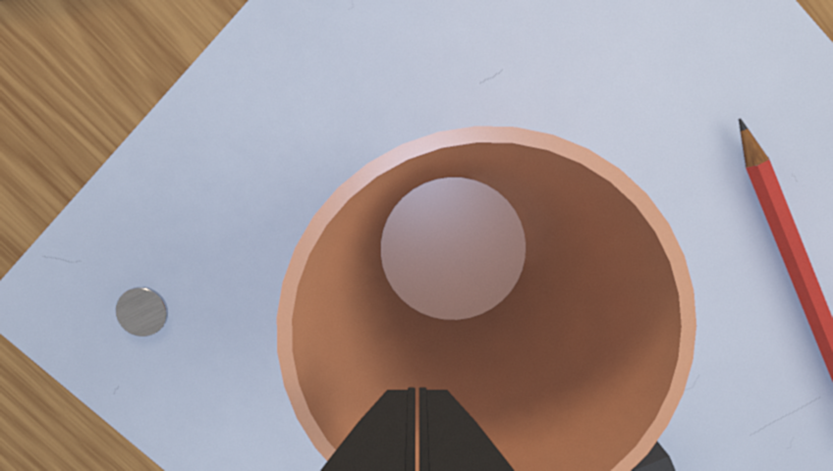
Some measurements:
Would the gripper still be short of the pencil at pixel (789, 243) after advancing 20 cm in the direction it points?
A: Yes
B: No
B: No

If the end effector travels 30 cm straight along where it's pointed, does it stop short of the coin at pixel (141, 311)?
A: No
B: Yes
A: No

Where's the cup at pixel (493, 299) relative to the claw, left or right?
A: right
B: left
A: right

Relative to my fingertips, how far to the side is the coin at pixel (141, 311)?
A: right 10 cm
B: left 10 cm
B: left 10 cm

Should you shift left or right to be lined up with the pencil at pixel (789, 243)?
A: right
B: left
A: right

